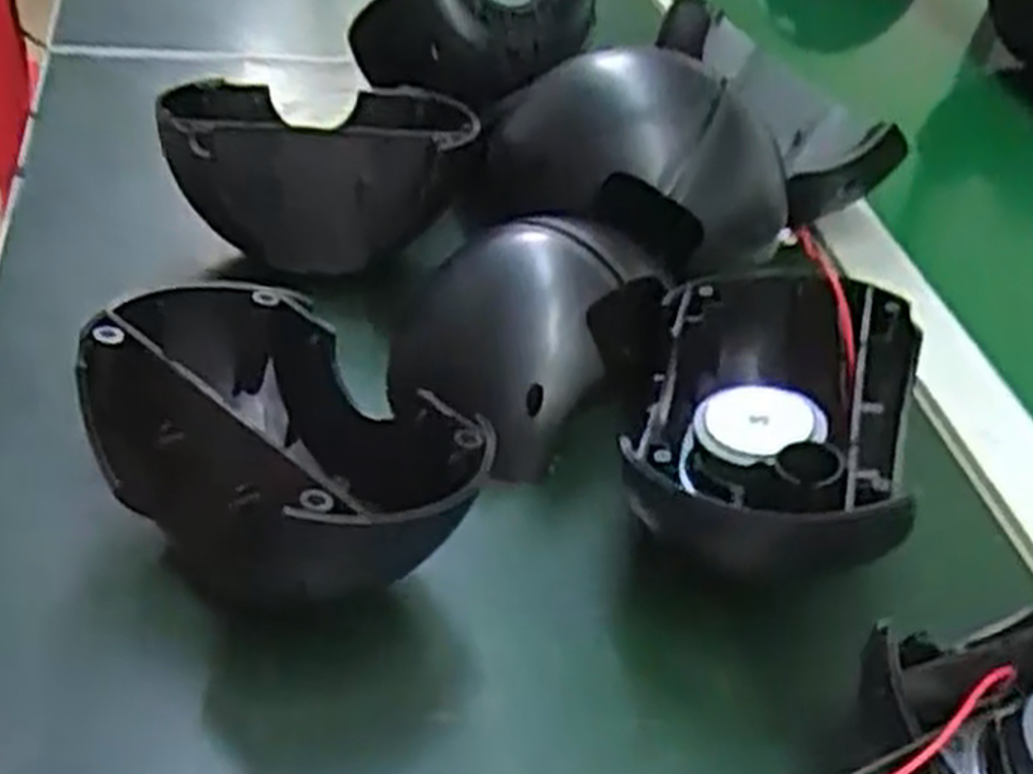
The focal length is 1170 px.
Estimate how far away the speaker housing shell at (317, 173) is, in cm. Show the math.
Endpoints: (155, 121), (480, 135)
Physical span ≈ 14.0 cm
Span in pixels = √((480 - 155)² + (135 - 121)²) = 325 px
Depth = focal length × physical span / span in pixels = 1170 × 14.0 / 325 = 50.4 cm
